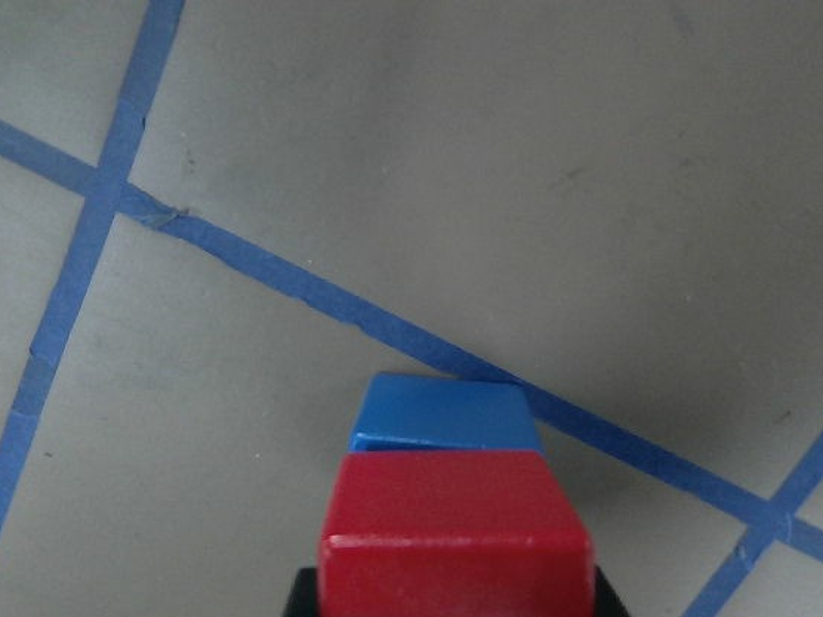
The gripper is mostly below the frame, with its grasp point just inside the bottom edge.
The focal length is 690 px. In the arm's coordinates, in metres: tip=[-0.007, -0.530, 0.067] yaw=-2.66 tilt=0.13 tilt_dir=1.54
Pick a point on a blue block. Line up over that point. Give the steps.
Blue block: at (410, 413)
Spot straight below the gripper: (445, 602)
Gap right in the image ≈ -0.009 m
Gap up in the image ≈ 0.034 m
Image right, in the arm's axes = (cos(yaw), sin(yaw)) = (cos(-2.66), sin(-2.66)) = (-0.886, -0.463)
Image up, in the arm's axes = (-sin(yaw), cos(yaw)) = (0.463, -0.886)
Move = gap right * image right + gap up * image up = -0.009 * (-0.886, -0.463) + 0.034 * (0.463, -0.886) = (0.024, -0.026) m
New position = tip + move = (-0.007, -0.530) + (0.024, -0.026) = (0.017, -0.556) m
Length of the move = sqrt(0.024^2 + (-0.026)^2) = 0.035 m
Lined up before moving (within 0.02 m)? 0.035 >= 0.02, so no
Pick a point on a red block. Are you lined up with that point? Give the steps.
Red block: at (456, 554)
Spot straight below the gripper: (445, 602)
Gap right in the image ≈ 0.002 m
Gap up in the image ≈ 0.027 m
Image right, in the arm's axes = (cos(yaw), sin(yaw)) = (cos(-2.66), sin(-2.66)) = (-0.886, -0.463)
Image up, in the arm's axes = (-sin(yaw), cos(yaw)) = (0.463, -0.886)
Move = gap right * image right + gap up * image up = 0.002 * (-0.886, -0.463) + 0.027 * (0.463, -0.886) = (0.011, -0.025) m
New position = tip + move = (-0.007, -0.530) + (0.011, -0.025) = (0.004, -0.555) m
Length of the move = sqrt(0.011^2 + (-0.025)^2) = 0.027 m
Lined up (within 0.02 m)? 0.027 >= 0.02, so no
